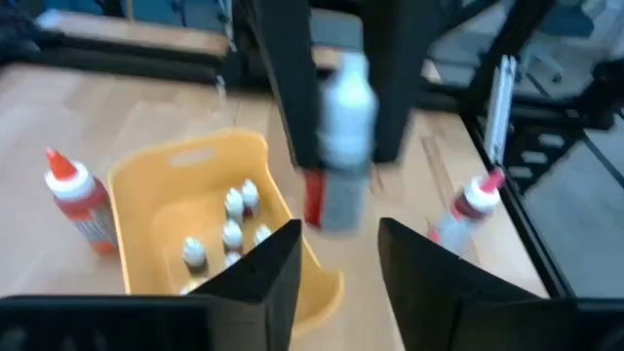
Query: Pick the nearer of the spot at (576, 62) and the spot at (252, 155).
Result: The spot at (252, 155)
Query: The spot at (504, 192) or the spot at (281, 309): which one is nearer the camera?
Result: The spot at (281, 309)
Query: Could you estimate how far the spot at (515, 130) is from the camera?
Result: Roughly 22.2 inches
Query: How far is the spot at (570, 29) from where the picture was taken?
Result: Roughly 94.9 inches
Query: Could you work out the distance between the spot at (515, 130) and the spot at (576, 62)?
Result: Roughly 113.4 inches
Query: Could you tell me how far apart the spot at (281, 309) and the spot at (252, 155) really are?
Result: Roughly 11.5 inches
